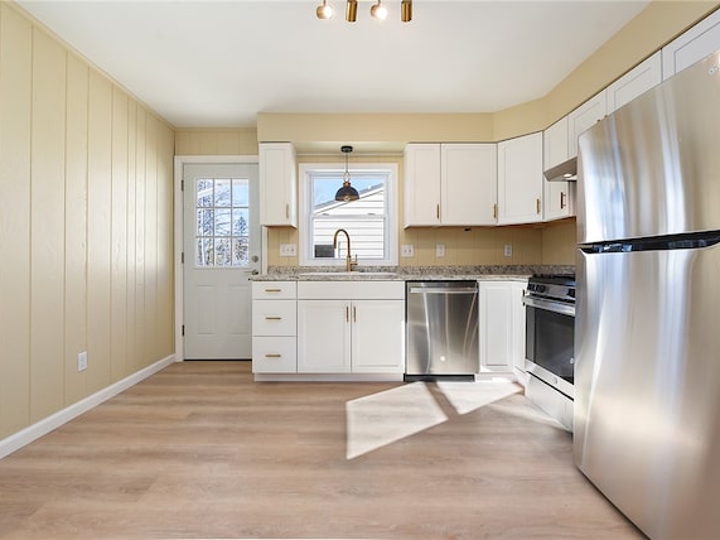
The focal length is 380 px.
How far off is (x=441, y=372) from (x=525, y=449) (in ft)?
3.80

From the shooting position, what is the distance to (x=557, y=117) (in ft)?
9.42

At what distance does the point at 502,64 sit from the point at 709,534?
2.64m

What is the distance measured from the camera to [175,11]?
2.03m

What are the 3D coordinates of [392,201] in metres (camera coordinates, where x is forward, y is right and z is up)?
(3.73, 0.32, 0.68)

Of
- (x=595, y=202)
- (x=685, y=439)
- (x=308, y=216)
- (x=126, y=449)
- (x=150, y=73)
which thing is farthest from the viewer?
(x=308, y=216)

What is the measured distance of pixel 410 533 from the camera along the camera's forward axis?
132 centimetres

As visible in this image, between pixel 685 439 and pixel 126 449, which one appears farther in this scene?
pixel 126 449

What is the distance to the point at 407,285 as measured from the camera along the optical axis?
307cm

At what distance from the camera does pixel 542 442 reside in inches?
79.0

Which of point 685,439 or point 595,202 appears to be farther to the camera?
point 595,202

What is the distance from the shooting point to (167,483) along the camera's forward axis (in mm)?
1620

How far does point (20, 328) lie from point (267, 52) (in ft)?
6.95

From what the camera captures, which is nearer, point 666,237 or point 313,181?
point 666,237

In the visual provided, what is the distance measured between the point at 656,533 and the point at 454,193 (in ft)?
8.62

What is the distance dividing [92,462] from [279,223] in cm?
213

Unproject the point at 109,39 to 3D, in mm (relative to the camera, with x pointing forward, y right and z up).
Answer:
(2284, -1526, 1400)

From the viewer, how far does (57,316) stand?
2210 mm

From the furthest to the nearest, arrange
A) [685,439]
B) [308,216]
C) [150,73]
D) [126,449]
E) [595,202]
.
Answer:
[308,216]
[150,73]
[126,449]
[595,202]
[685,439]

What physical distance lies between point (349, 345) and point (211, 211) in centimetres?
202

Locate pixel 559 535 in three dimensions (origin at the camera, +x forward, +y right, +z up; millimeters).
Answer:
(1313, 695, -926)

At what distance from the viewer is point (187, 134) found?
378 cm

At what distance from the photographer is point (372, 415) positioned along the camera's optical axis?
2369 millimetres
